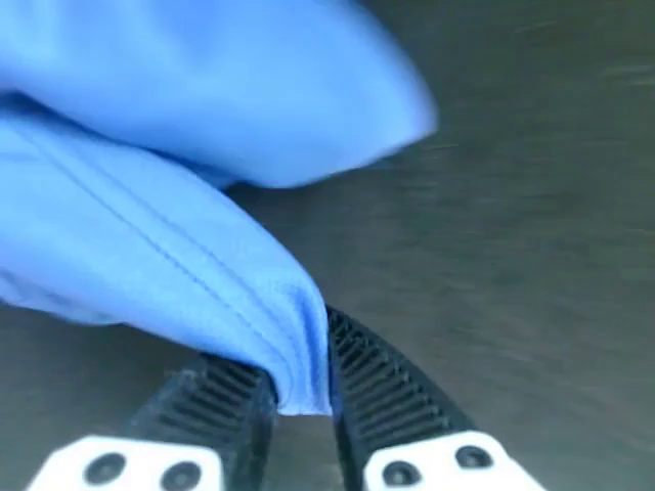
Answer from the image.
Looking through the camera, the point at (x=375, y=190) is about sixteen centimetres away.
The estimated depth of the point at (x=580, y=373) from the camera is eighteen centimetres.
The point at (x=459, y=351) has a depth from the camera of eighteen centimetres.
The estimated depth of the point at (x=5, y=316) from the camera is eighteen centimetres.
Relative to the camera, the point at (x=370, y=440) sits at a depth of eight centimetres.
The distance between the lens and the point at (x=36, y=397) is nineteen centimetres.
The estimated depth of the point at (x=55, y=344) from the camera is eighteen centimetres.
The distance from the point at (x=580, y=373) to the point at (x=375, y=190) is eleven centimetres.
